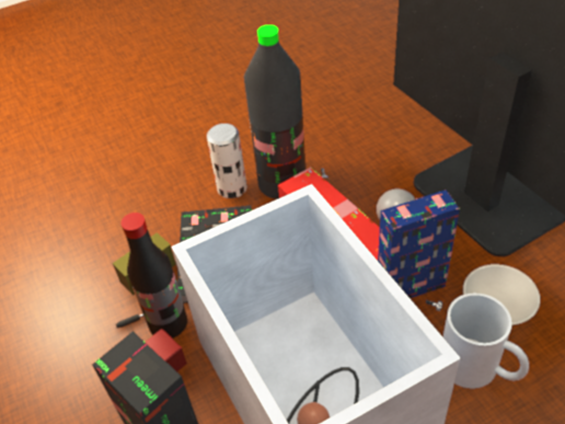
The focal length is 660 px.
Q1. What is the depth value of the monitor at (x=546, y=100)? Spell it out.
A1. Thirty-six inches

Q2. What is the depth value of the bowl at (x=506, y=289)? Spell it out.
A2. Thirty-nine inches

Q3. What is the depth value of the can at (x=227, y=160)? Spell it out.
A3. Forty-three inches

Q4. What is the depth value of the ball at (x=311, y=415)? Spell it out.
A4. Thirty-three inches

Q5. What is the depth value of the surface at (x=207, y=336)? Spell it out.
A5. Thirty-four inches

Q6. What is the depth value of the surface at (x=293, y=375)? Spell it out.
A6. Thirty-six inches

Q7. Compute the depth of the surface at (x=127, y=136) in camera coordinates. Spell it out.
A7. Fifty-one inches

